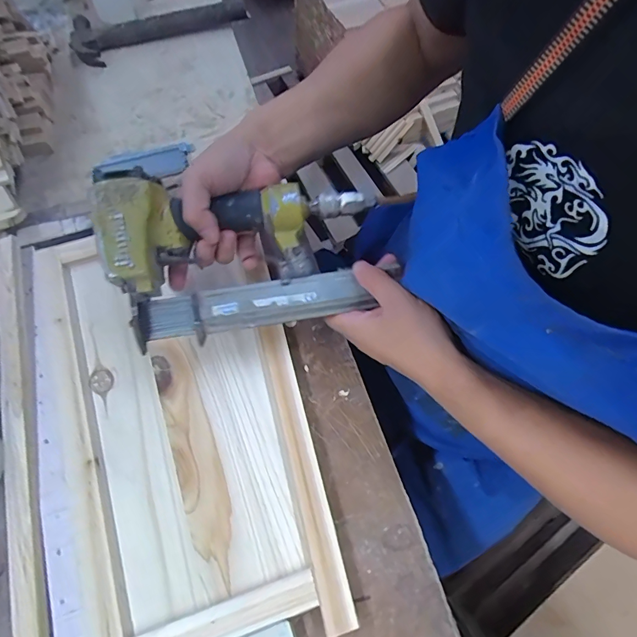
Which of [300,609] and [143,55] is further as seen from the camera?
[143,55]

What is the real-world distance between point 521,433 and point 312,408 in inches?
7.42

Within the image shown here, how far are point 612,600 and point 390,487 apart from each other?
512mm

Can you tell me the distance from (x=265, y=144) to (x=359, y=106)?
10.9 centimetres

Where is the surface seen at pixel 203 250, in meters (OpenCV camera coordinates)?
(-0.110, -0.065, 0.369)

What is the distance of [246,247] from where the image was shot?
0.398 meters

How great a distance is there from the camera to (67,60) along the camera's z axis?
0.597 meters

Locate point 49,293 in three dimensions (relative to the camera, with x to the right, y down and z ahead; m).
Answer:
(-0.301, -0.028, 0.432)

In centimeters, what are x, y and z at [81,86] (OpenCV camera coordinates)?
(-35.0, -34.3, 57.2)

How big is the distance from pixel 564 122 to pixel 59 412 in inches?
18.57

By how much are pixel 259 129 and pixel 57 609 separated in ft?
1.487

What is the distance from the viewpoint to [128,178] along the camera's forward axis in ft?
1.133

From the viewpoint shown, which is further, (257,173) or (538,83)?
(257,173)

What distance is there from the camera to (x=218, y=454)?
0.374m

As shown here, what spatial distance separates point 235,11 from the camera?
2.058 ft

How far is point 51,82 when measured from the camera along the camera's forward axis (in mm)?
549

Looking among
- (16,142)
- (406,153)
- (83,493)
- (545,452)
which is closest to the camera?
(545,452)

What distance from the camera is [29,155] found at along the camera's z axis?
0.510m

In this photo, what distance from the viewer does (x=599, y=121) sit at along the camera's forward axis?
191 millimetres

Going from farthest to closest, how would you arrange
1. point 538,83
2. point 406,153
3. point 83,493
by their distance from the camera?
point 406,153
point 83,493
point 538,83

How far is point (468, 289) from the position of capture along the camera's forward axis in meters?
0.254

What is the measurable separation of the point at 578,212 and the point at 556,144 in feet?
0.131

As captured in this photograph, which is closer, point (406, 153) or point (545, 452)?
point (545, 452)
